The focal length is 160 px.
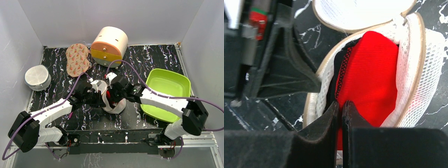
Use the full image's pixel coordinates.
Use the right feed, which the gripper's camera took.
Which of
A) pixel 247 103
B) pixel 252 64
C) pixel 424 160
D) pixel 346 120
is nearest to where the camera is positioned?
pixel 424 160

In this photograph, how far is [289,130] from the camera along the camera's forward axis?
0.327 meters

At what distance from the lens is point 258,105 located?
0.342 m

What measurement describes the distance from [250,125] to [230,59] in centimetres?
27.3

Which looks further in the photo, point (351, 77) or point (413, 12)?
point (413, 12)

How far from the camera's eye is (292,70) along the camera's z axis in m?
0.166

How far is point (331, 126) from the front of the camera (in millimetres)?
87

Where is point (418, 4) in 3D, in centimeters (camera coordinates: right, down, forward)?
(12.8, -12.4, 24.1)

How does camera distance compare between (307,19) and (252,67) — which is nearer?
(252,67)

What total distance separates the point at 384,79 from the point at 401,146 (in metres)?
0.123

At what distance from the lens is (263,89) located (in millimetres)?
169

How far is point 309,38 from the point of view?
0.971 ft

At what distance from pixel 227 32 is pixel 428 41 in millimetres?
153

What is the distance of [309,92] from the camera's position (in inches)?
7.85

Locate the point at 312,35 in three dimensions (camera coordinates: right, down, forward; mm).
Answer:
(-41, -85, 294)

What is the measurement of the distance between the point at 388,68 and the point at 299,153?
124 millimetres

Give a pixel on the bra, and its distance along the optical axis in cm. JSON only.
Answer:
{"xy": [368, 68], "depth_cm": 14.1}

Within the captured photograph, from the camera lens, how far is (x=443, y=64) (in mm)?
237
